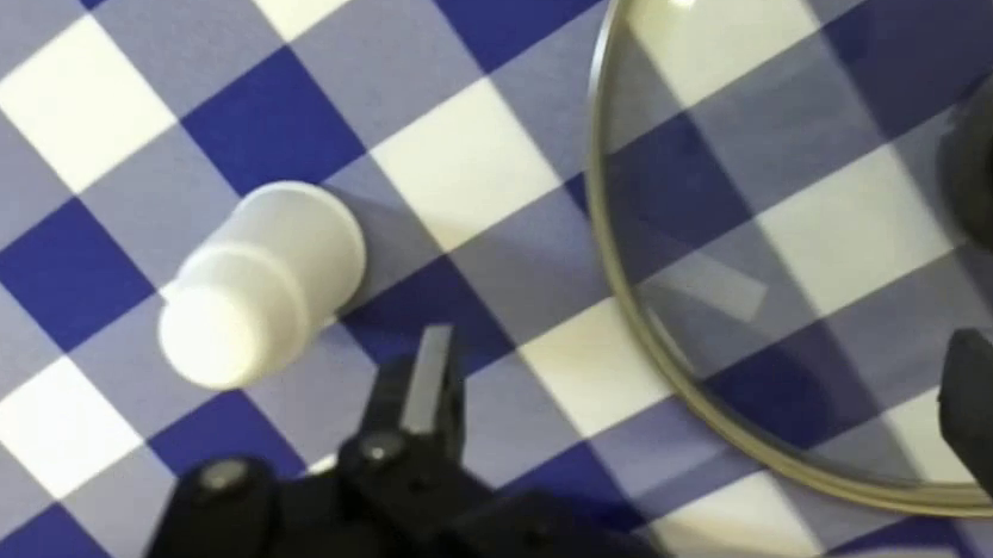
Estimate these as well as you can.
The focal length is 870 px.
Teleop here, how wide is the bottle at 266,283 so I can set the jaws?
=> Edge to edge, the bottle at 266,283 spans 4.1 centimetres.
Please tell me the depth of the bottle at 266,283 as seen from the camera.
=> The bottle at 266,283 sits 23.1 centimetres from the camera.
